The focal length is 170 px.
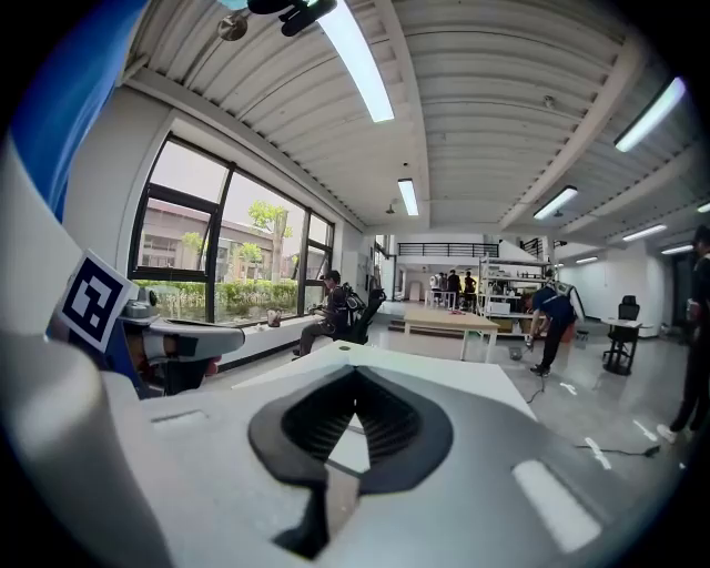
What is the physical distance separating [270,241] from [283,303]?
1.117 meters

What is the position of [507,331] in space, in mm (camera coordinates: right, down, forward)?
(3544, 1091, 3041)

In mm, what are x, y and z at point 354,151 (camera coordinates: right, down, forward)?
(-24, -1851, 1958)

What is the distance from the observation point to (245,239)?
2.119 metres

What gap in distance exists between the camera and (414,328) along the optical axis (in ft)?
12.895

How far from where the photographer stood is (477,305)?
375.0 centimetres

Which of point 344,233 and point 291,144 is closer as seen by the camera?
point 291,144

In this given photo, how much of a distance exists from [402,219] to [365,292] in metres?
2.200

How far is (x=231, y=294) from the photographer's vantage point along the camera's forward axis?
6.505 ft

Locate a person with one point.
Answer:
(331, 302)

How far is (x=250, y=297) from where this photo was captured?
2.269 meters

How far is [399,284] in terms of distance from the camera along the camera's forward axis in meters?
5.577

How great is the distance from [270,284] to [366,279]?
240.8 centimetres

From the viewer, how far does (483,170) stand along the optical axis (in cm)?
185.4

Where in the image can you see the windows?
(226, 250)

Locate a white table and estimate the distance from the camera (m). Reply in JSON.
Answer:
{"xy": [455, 374], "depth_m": 0.537}

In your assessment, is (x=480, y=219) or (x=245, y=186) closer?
(x=245, y=186)

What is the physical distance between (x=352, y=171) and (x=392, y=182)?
0.731m

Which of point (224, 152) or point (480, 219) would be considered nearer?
point (224, 152)

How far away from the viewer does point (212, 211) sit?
1567 millimetres
